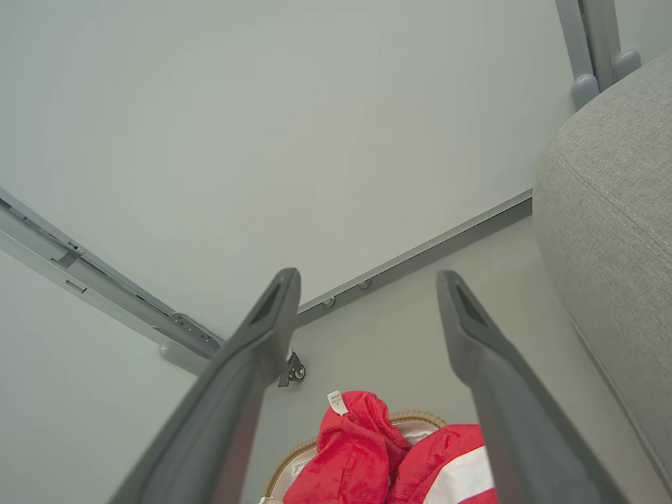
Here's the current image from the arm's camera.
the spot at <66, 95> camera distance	542 mm
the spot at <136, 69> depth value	523 mm
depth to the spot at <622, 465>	370 mm
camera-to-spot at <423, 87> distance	540 mm
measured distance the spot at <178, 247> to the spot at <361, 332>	438 mm
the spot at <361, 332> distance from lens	778 mm
